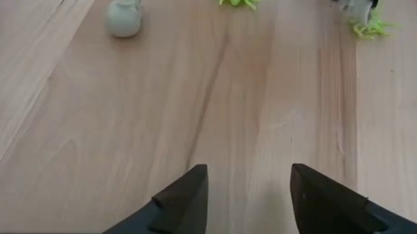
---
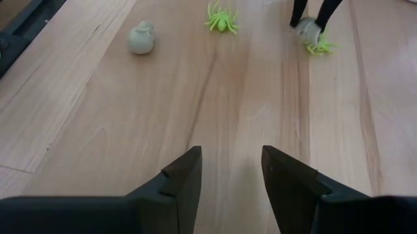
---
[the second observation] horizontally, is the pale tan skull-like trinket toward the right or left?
left

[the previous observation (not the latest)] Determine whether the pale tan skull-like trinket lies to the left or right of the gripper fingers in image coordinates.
left

